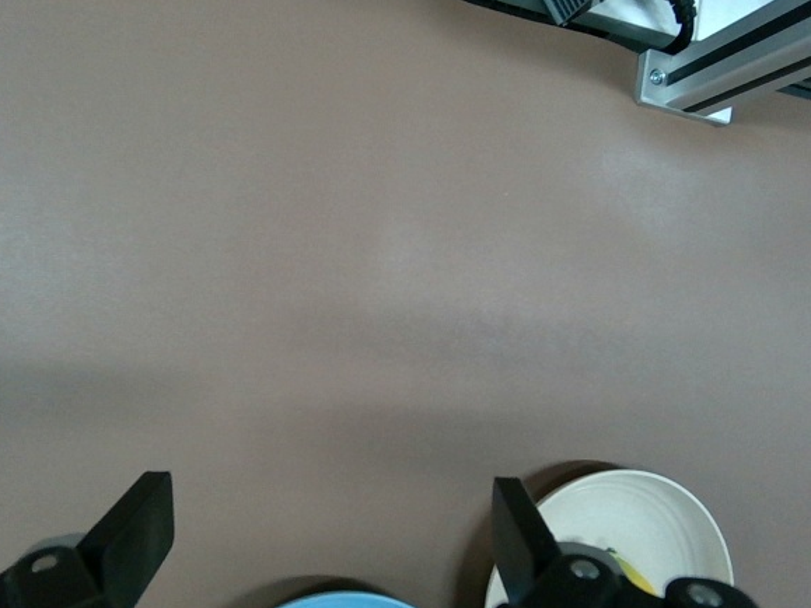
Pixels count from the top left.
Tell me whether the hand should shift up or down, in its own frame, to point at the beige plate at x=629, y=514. Down
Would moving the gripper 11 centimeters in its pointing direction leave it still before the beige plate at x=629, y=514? Yes
